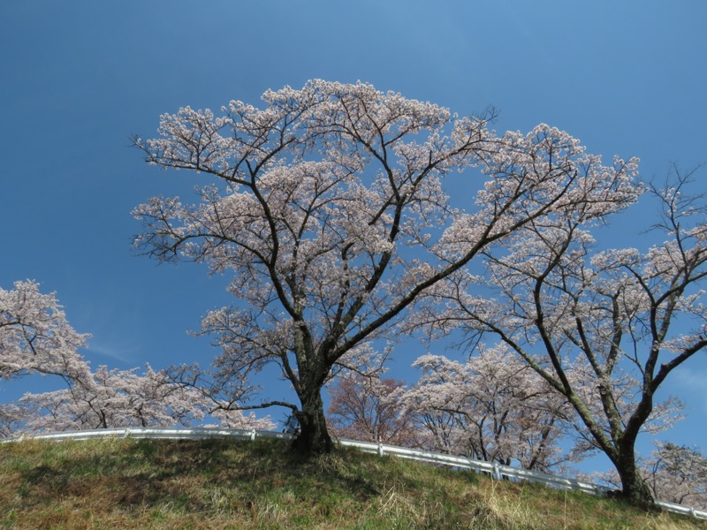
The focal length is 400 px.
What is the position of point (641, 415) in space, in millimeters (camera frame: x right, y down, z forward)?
(8499, 4452, 11930)

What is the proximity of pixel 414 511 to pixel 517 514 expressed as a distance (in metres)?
1.80

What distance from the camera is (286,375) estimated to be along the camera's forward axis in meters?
12.6

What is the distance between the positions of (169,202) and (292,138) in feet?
12.1

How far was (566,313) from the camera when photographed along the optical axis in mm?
14766

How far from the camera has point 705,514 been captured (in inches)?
545

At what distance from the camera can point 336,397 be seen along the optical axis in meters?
29.3

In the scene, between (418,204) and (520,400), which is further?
(520,400)

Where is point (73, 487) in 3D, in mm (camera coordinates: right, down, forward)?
(-5095, 4049, 7355)

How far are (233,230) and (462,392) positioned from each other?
13.4 metres

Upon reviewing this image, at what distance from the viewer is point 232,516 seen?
674cm

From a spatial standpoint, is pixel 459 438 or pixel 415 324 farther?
pixel 459 438

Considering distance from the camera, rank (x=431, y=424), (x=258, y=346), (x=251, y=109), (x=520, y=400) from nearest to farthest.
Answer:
(x=251, y=109), (x=258, y=346), (x=520, y=400), (x=431, y=424)

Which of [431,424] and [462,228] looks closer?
[462,228]

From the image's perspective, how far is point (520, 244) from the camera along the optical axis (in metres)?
15.8

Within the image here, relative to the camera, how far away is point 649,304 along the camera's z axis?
50.8 feet

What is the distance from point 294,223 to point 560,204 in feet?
28.2

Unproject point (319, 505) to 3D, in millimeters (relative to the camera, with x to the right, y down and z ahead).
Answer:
(-650, 4599, 7711)

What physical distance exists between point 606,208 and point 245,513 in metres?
11.8

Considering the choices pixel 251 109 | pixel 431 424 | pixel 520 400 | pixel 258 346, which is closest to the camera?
pixel 251 109

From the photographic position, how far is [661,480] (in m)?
22.1

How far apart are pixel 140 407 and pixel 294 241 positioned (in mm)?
12694

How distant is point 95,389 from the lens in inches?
753
